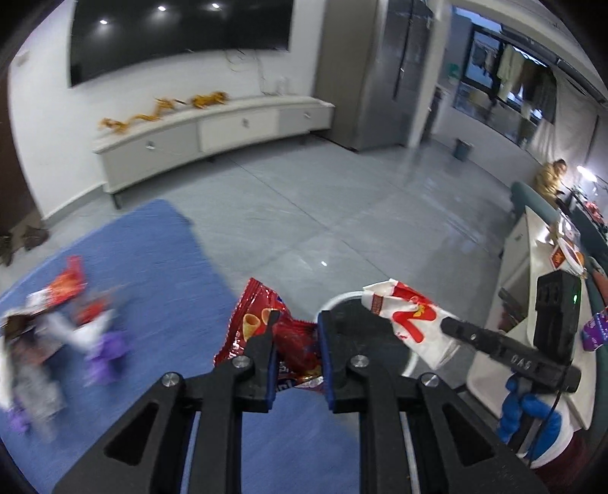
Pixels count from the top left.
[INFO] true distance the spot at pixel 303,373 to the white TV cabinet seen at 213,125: 1.50 m.
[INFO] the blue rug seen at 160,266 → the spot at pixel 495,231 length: 2.08 m.
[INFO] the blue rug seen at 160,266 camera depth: 0.29 m.
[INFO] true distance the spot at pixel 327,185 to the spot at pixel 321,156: 0.46 m.
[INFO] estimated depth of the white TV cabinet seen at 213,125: 1.21 m.
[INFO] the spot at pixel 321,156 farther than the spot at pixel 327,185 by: 0.31 m.
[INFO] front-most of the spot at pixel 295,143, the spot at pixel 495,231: The spot at pixel 495,231.
